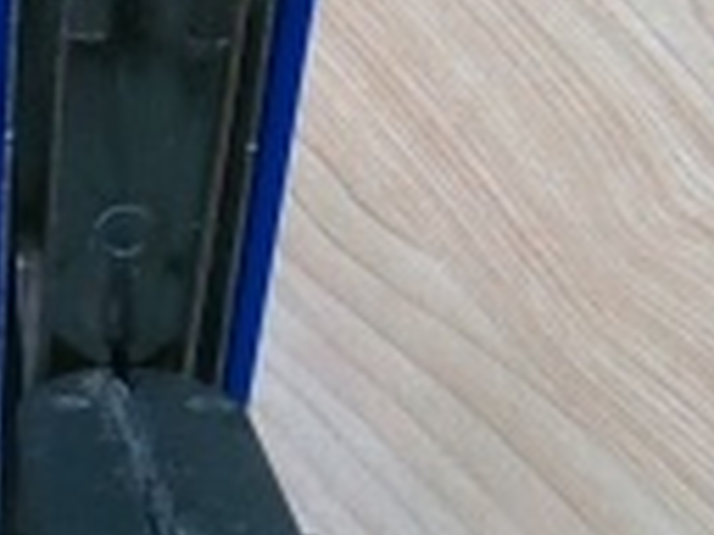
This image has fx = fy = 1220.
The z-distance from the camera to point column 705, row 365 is 229 millimeters.
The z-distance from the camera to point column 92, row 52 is 90 millimeters.
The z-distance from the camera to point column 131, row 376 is 100 millimeters.
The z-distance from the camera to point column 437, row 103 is 250 millimeters.
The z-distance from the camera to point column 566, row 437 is 213 millimeters.
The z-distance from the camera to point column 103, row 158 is 93 millimeters.
